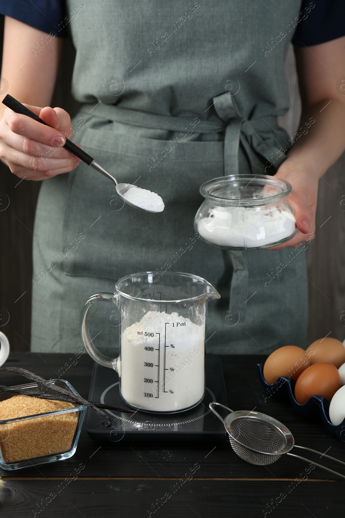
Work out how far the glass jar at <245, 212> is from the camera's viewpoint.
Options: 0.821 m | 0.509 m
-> 0.821 m
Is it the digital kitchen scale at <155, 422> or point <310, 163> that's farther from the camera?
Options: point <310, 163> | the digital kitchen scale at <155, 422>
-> point <310, 163>
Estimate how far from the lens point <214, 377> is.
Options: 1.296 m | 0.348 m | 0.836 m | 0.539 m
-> 0.836 m
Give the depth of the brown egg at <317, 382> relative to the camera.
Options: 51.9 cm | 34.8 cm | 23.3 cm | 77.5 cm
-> 77.5 cm
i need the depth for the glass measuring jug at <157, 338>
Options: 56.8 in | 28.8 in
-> 28.8 in
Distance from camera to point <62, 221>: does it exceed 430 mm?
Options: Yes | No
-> Yes
